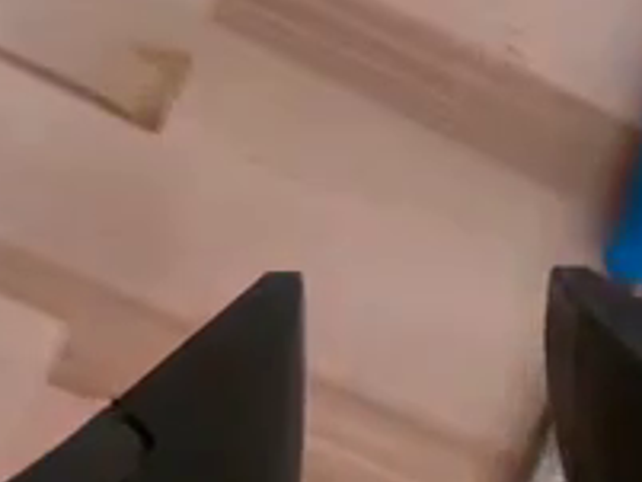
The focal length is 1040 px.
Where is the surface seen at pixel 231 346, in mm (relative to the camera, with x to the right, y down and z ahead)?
(-7, 8, 87)

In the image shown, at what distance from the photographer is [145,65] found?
0.676ft

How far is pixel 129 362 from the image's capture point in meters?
0.221

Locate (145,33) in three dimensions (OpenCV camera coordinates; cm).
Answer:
(-3.5, -4.1, 20.5)

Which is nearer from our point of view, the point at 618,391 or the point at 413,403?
the point at 618,391

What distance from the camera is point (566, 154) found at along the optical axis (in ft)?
0.682

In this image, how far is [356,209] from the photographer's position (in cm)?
21.2

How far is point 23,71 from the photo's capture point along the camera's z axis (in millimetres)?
207

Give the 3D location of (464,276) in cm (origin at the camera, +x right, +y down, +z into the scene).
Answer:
(2.9, 0.7, 21.4)

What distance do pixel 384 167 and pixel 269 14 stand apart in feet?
0.125

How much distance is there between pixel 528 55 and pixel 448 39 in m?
0.016

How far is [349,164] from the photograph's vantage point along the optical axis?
0.688ft

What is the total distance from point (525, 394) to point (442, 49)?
0.074 meters

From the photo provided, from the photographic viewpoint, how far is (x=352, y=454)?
224 millimetres

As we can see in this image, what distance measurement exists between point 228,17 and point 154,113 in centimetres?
2.4

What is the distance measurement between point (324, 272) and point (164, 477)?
0.149 metres

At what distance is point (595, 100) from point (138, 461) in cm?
15.7

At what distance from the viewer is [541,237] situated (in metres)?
0.212

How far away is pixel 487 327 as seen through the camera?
21.7cm

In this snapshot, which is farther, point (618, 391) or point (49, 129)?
point (49, 129)
